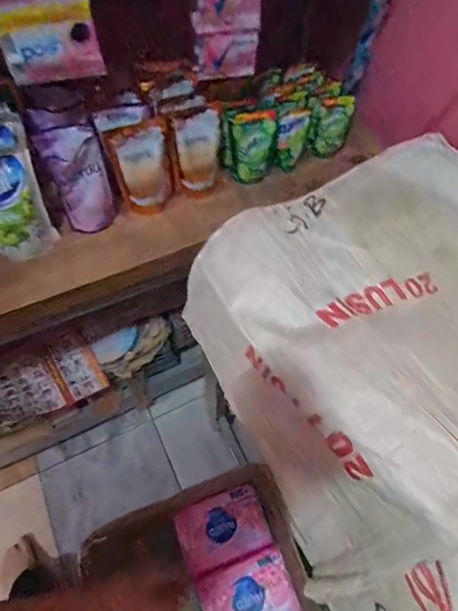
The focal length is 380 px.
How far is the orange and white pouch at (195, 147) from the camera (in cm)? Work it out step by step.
Opposite edges: (194, 113), (201, 197)
Physical span: about 17.5 cm
Apparent span = sqrt((201 - 194)^2 + (197 - 113)^2) = 84 px
Depth = focal length * physical span / apparent span = 380 * 17.5 / 84 = 79.2 cm
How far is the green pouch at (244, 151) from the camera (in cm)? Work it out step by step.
Opposite edges: (248, 110), (248, 184)
Physical span: about 16.4 cm
Apparent span = 184 - 110 = 74 px
Depth = focal length * physical span / apparent span = 380 * 16.4 / 74 = 84.2 cm
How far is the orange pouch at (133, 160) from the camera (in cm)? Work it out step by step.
Opposite edges: (131, 124), (158, 212)
Physical span: about 18.3 cm
Apparent span = sqrt((158 - 131)^2 + (212 - 124)^2) = 92 px
Depth = focal length * physical span / apparent span = 380 * 18.3 / 92 = 75.6 cm
